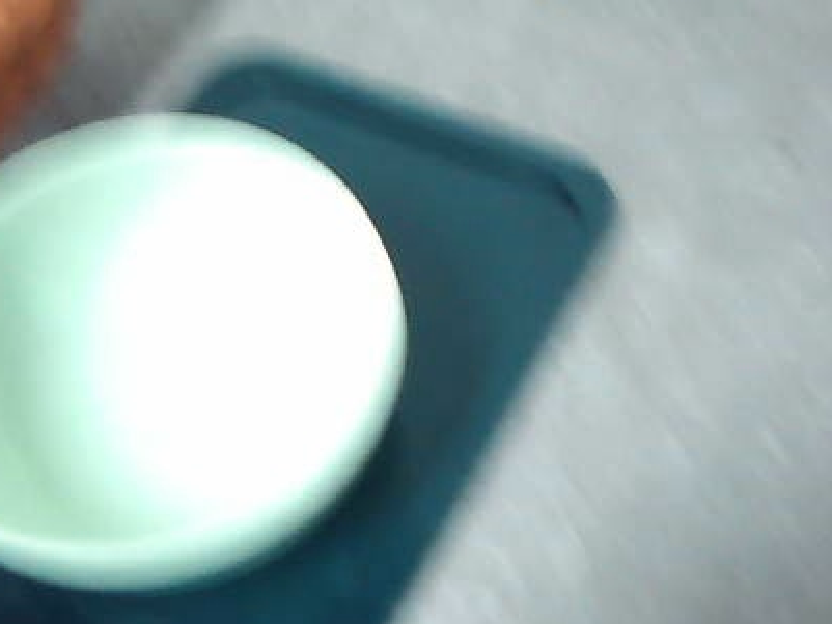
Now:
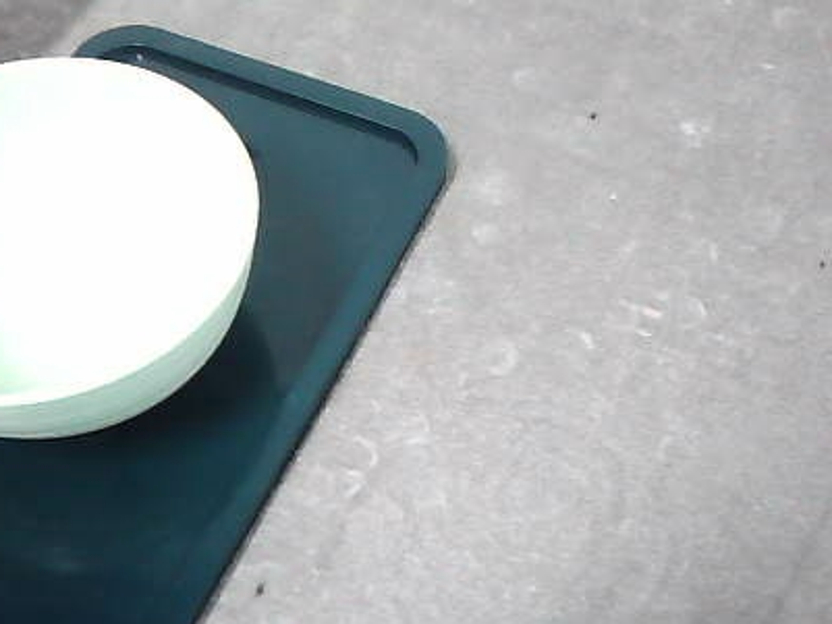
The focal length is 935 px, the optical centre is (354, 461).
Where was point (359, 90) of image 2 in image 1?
[508, 118]
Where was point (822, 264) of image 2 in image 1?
out of view
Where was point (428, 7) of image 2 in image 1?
[591, 12]
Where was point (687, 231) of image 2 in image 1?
out of view
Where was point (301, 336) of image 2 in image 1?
[434, 427]
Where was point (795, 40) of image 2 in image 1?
out of view
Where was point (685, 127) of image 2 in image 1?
out of view
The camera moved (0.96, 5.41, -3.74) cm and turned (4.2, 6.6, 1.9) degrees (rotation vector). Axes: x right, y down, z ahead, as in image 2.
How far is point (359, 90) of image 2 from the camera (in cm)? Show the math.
In image 1: (508, 118)
Lens distortion: small
Corrected for the turn = (508, 118) rotated by (-4.2, -6.6, -1.9) degrees = (387, 194)
Disparity in y = 194 - 90 = 104 px
Pixels from centre = 194 - 461 = -267 px
Depth = (focal length * move down - pixels from centre * move ahead) / disparity = (935 * 5.41 - (-267) * (-3.74)) / 104 = (5058.35 - 998.58) / 104 = 4059.77 / 104 = 39.0 cm
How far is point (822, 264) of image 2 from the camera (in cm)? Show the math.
In image 1: out of view, so can't triangulate
Depth ~ 34.8 cm
